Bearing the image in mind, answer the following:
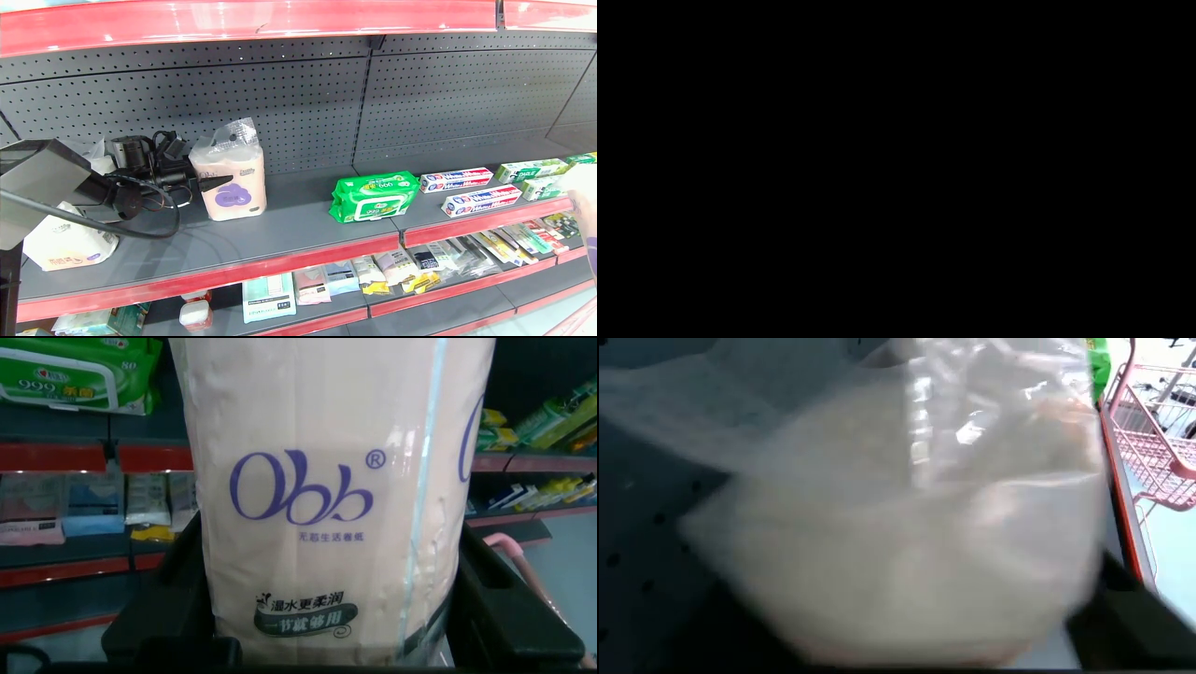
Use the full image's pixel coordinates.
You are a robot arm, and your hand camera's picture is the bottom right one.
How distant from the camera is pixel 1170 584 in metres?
1.277

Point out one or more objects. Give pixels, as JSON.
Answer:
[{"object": "pink cart", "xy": [1159, 449]}]

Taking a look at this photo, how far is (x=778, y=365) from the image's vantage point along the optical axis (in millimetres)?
214

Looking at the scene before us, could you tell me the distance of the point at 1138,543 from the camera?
295 mm
